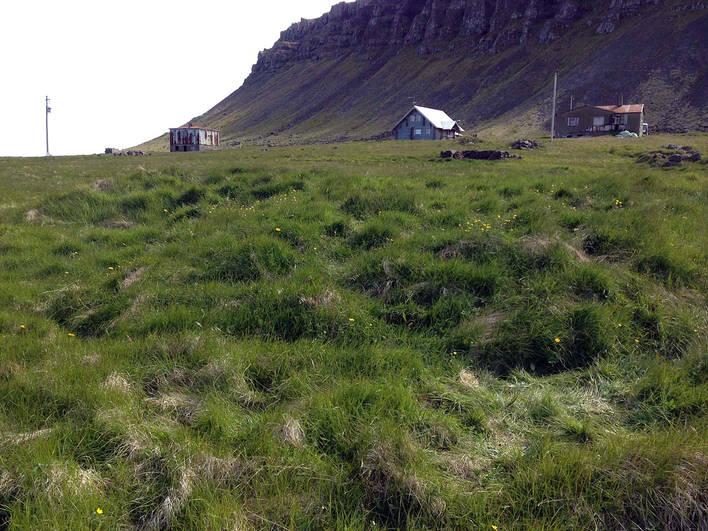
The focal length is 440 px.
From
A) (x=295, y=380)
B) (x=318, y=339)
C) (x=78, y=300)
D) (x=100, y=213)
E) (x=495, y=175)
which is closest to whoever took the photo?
(x=295, y=380)

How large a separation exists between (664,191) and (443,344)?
7.77 metres

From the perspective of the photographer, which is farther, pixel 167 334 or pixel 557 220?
pixel 557 220

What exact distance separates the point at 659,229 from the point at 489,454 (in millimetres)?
5654

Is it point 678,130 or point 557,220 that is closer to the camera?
point 557,220

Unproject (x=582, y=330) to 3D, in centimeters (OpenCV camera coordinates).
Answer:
(261, 74, 506)

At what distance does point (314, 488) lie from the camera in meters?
3.02

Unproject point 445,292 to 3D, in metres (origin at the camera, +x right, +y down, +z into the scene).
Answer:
(1.20, 0.35, 5.82)

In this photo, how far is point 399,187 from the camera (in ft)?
31.9

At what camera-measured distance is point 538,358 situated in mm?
4922

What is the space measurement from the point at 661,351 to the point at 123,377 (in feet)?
18.6

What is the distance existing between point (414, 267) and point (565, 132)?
7719 cm

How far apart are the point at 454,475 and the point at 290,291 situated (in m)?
3.19

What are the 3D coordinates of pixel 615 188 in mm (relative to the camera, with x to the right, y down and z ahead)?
(5636, -1650, 9555)

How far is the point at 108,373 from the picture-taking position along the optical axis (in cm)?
421

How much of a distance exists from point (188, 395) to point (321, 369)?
4.14 ft

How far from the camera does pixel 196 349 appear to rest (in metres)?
4.68

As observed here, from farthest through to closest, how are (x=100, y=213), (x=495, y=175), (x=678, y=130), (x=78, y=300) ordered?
(x=678, y=130) → (x=495, y=175) → (x=100, y=213) → (x=78, y=300)

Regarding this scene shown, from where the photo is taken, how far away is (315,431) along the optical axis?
3.54m

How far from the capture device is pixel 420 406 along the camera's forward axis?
395cm

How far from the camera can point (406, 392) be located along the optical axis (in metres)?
3.96

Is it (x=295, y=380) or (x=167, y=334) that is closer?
(x=295, y=380)

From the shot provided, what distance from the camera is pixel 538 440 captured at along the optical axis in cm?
347
